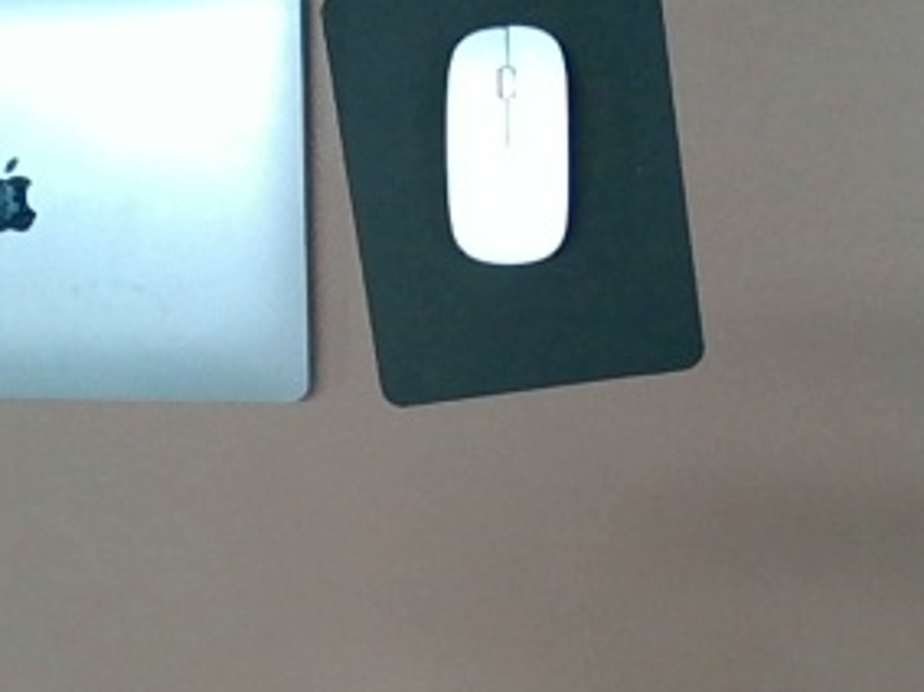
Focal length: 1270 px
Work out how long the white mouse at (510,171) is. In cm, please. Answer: Maybe 11.3 cm.
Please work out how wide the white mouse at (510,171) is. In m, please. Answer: Maybe 0.057 m.
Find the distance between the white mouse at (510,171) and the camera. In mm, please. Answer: The white mouse at (510,171) sits about 616 mm away.
